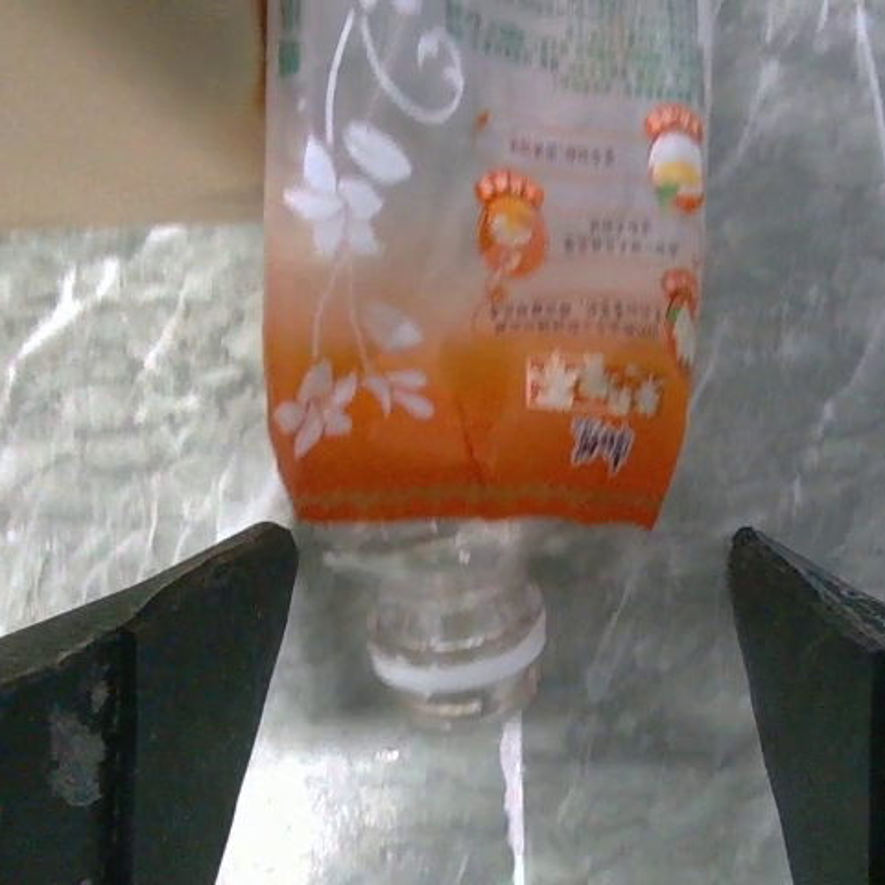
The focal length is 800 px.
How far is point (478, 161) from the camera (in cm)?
11.0
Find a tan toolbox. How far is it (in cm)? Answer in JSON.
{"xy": [2, 111], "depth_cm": 8.9}
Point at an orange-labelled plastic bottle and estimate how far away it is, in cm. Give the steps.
Position in the image: (482, 277)
Opposite edges: (265, 354), (693, 362)
Apparent size = sqrt((693 - 265)^2 + (362 - 354)^2) = 428 px
Real size: about 6.0 cm
Distance = focal length * real size / apparent size = 800 * 6.0 / 428 = 11.2 cm
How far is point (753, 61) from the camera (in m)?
0.153
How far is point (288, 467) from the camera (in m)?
0.104
